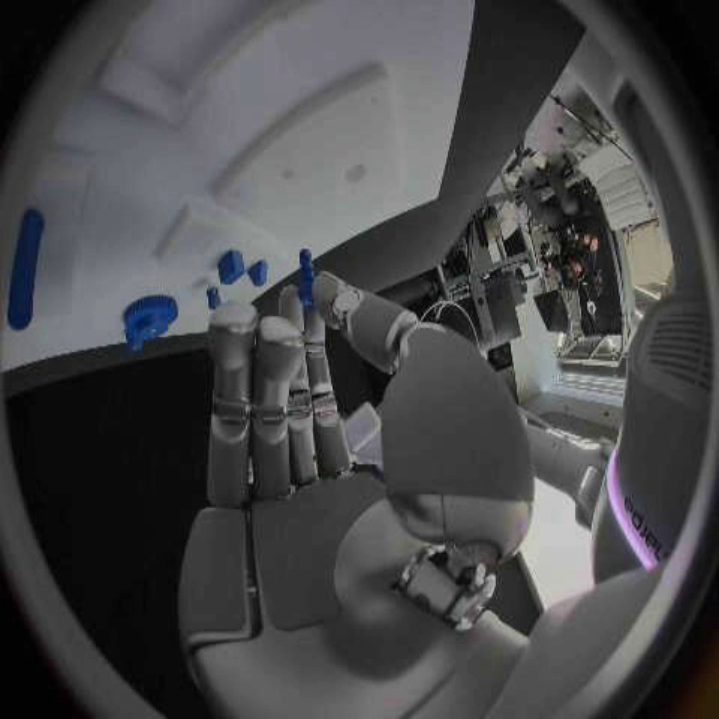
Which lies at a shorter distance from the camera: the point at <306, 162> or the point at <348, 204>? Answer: The nearer one is the point at <306, 162>.
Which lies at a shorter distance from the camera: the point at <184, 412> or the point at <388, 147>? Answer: The nearer one is the point at <388, 147>.
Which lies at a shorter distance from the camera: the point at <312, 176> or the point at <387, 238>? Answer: The nearer one is the point at <312, 176>.
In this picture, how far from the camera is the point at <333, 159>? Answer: About 105 mm from the camera.
